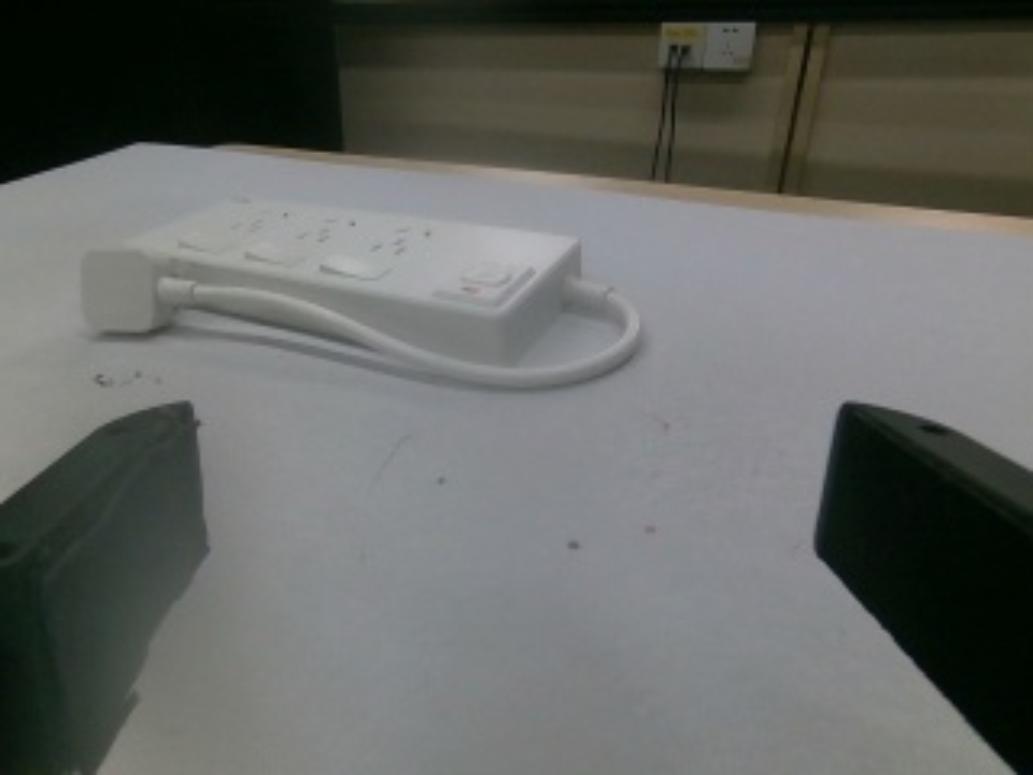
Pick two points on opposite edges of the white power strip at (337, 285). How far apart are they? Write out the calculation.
True span ≈ 20.1 cm
Edges: (91, 255), (555, 313)
Apparent span = sqrt((555 - 91)^2 + (313 - 255)^2) = 468 px
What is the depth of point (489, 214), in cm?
42.5
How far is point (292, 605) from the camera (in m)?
0.175
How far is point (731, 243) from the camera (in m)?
0.366
